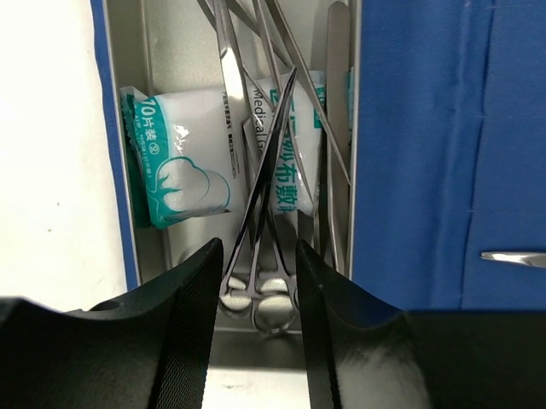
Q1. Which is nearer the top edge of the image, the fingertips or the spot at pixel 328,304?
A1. the fingertips

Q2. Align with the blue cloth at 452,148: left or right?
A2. right

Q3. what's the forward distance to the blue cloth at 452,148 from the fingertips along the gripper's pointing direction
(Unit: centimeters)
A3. 3.0

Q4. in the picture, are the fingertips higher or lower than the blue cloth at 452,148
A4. lower

